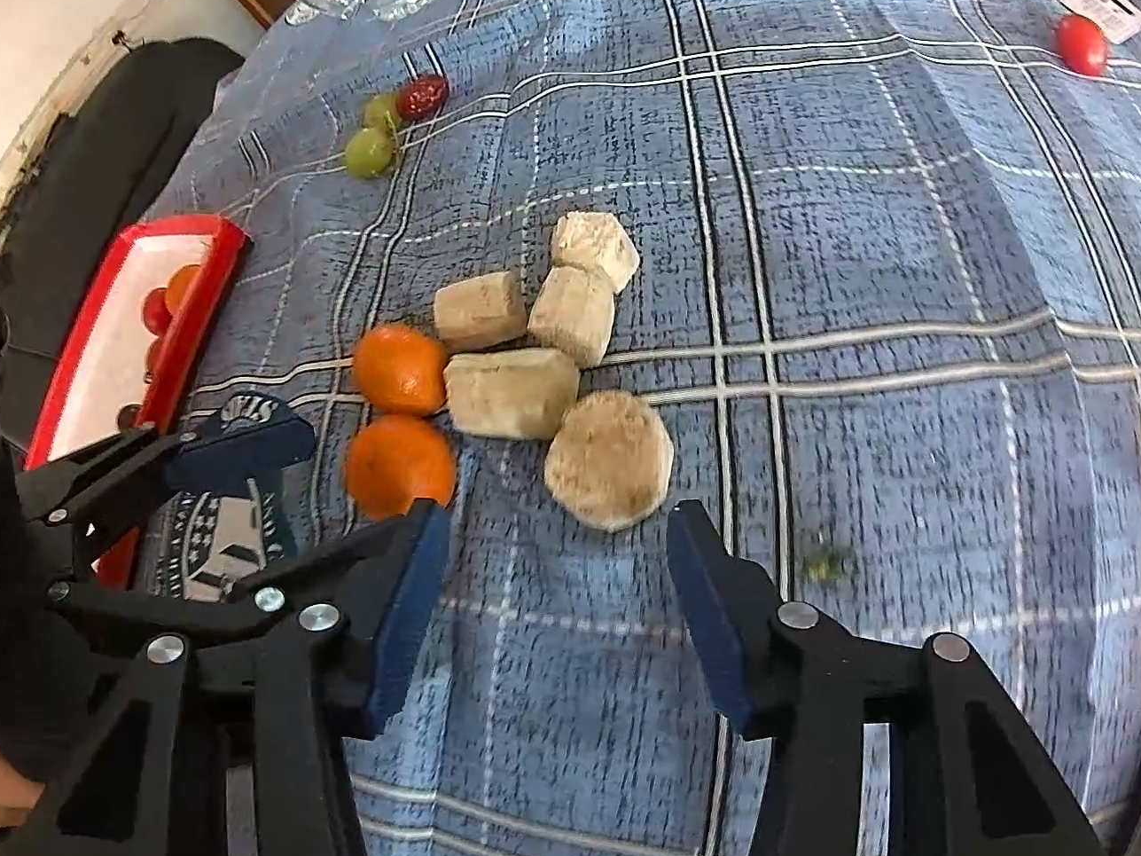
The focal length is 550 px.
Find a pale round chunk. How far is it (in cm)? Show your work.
Location: (611, 451)
Edges: (581, 521), (644, 402)
Size in pixels = √((644 − 581)² + (521 − 402)²) = 135 px
Actual size ≈ 3.5 cm
Depth = focal length × actual size / size in pixels = 550 × 3.5 / 135 = 14.3 cm
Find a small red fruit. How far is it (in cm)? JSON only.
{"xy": [418, 98], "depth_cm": 26.9}
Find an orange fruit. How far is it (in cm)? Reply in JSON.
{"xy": [399, 459], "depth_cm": 15.9}
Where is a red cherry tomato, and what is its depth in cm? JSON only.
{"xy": [152, 310], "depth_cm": 27.6}
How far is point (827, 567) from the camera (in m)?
0.125
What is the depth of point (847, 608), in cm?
11.9
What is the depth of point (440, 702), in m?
0.147
